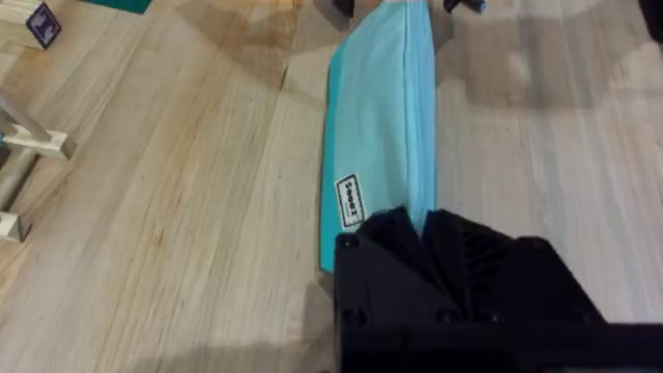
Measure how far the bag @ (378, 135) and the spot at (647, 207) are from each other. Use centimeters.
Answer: 25.3 cm
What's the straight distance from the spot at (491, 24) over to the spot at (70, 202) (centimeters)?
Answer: 42.6 cm
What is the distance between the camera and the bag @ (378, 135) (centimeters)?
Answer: 23.9 cm
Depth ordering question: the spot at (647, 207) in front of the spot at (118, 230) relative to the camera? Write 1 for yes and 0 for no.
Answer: 0
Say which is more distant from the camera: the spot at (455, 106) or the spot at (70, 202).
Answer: The spot at (455, 106)
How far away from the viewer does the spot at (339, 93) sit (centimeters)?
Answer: 30.3 cm
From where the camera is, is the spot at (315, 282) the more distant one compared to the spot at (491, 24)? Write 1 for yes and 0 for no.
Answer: 0
